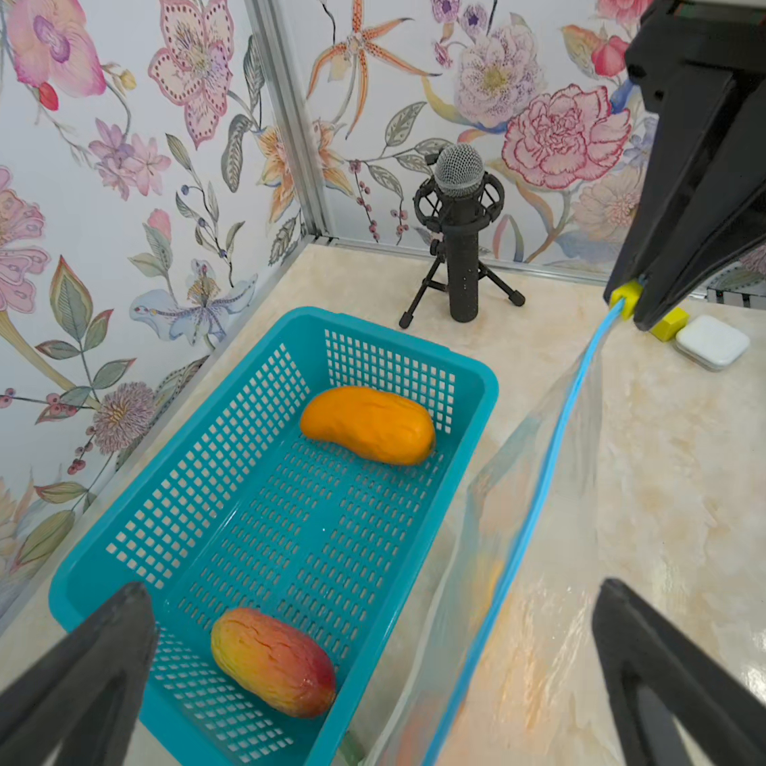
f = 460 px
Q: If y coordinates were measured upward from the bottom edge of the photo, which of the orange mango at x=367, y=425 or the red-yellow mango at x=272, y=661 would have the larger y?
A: the orange mango
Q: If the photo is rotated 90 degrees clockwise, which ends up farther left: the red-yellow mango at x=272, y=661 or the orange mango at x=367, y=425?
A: the red-yellow mango
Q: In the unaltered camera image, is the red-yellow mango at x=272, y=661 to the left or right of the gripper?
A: left
